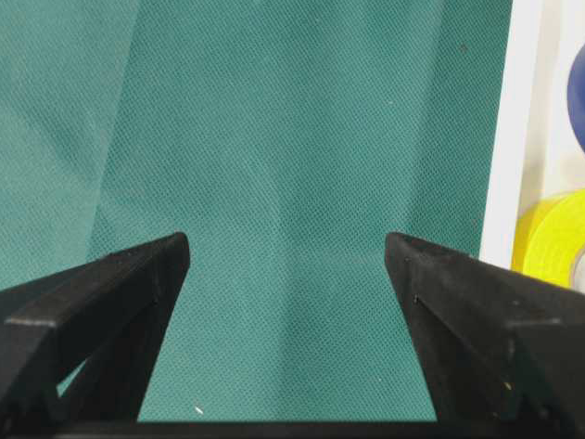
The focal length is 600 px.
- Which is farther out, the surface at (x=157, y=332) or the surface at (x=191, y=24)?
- the surface at (x=191, y=24)
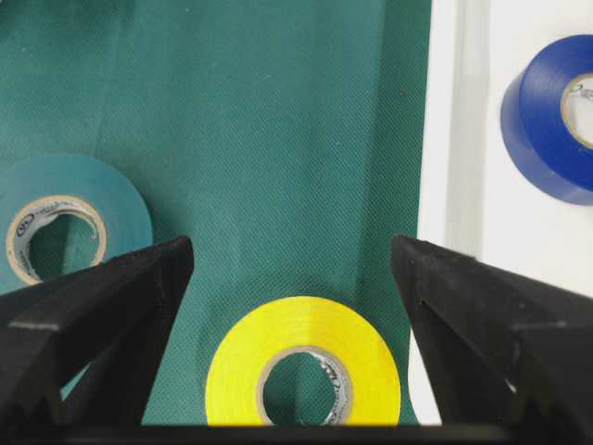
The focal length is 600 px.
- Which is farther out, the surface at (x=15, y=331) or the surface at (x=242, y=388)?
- the surface at (x=242, y=388)
